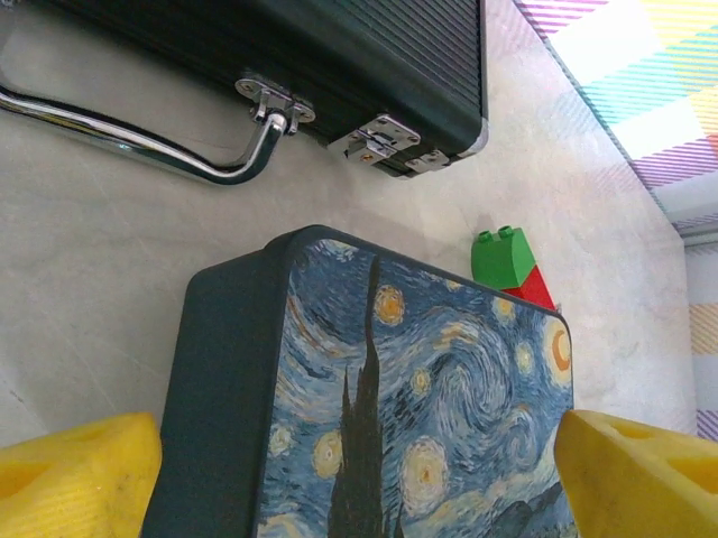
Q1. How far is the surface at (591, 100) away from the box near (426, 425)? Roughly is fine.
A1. About 550 mm

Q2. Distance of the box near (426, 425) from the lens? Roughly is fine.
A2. About 142 mm

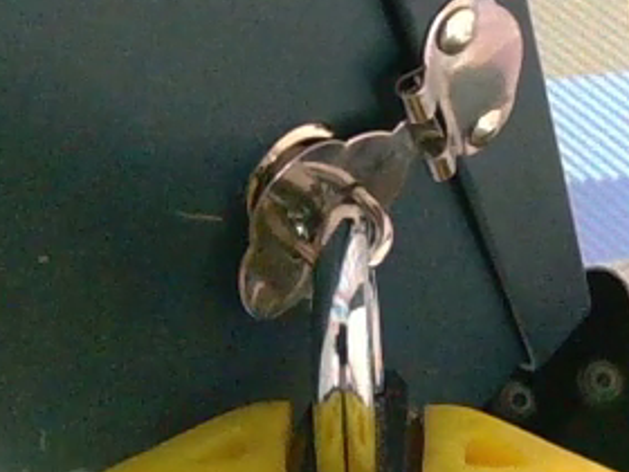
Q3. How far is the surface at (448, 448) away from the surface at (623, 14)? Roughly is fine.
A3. About 708 mm

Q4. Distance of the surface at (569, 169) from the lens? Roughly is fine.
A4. About 702 mm

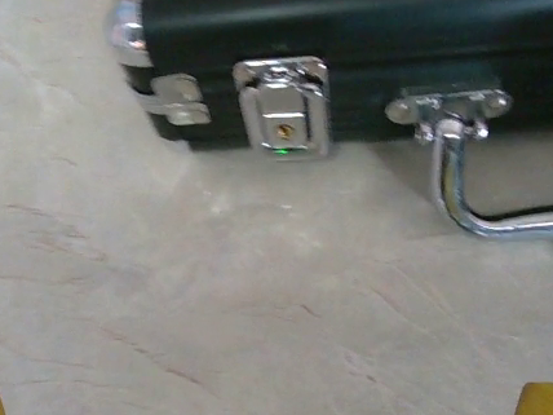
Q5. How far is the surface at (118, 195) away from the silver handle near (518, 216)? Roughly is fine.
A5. About 139 mm

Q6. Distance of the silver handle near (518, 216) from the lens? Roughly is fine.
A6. About 155 mm

